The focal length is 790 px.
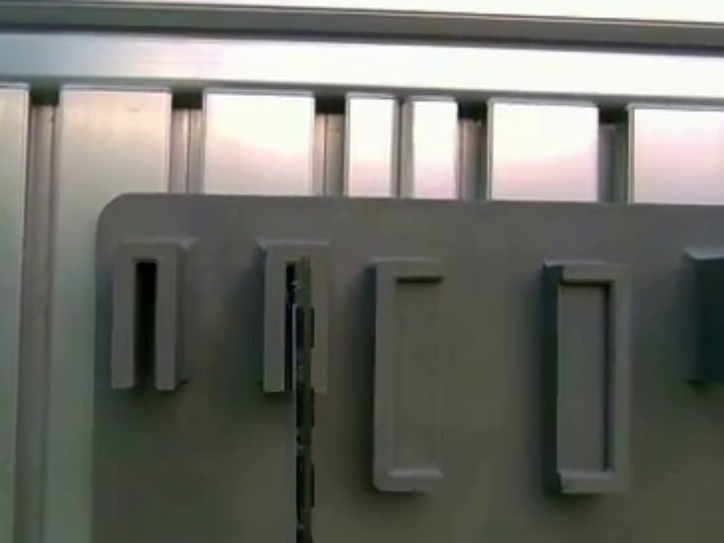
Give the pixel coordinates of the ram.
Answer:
(305, 410)

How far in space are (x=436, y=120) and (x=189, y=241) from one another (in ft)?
0.251

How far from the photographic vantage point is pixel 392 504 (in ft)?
0.698

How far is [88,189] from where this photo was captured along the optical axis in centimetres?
20.9

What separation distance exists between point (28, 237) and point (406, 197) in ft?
0.344

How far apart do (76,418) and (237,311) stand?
0.053 m

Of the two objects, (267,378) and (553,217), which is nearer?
(267,378)

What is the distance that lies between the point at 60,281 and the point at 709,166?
0.601 ft

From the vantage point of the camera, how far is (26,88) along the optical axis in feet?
0.682

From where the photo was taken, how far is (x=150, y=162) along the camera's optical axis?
211 mm

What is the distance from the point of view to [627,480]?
20.9 centimetres

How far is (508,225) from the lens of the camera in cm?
22.0

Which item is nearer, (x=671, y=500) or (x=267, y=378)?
(x=267, y=378)

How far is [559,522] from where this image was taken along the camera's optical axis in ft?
0.719

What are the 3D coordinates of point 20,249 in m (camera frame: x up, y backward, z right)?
(0.006, -0.206, -0.093)

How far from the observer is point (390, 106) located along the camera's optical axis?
22.3 cm

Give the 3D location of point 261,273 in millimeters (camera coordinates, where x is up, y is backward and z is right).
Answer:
(-1, -206, -27)
